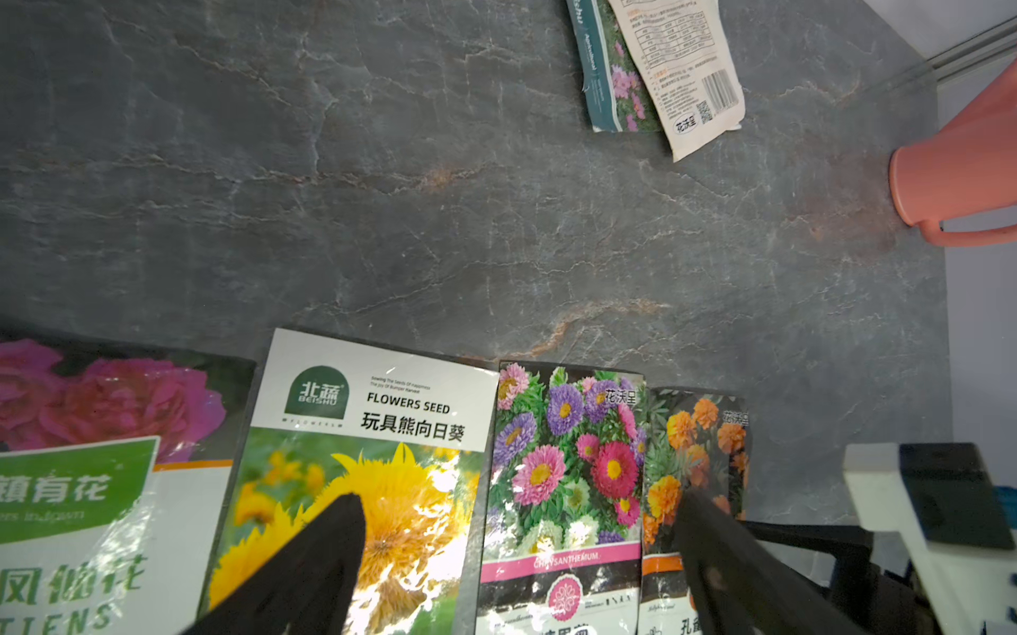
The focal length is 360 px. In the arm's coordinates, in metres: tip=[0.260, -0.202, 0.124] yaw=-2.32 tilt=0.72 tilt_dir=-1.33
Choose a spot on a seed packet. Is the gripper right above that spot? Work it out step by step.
Seed packet: at (559, 567)
Where the gripper would land: (425, 435)
Gap right in the picture ≈ 0.085 m
Gap up in the picture ≈ -0.081 m
Picture right, in the arm's axes = (cos(yaw), sin(yaw)) = (cos(-2.32), sin(-2.32)) = (-0.681, -0.732)
Picture up, in the arm's axes = (-sin(yaw), cos(yaw)) = (0.732, -0.681)
Move = gap right × picture right + gap up × picture up = 0.085 × (-0.681, -0.732) + (-0.081) × (0.732, -0.681) = (-0.117, -0.007) m
New position = tip + move = (0.260, -0.202) + (-0.117, -0.007) = (0.143, -0.209) m
Length of the move = √((-0.117)² + (-0.007)²) = 0.117 m
Lined up (within 0.02 m)? 0.117 ≥ 0.02, so no
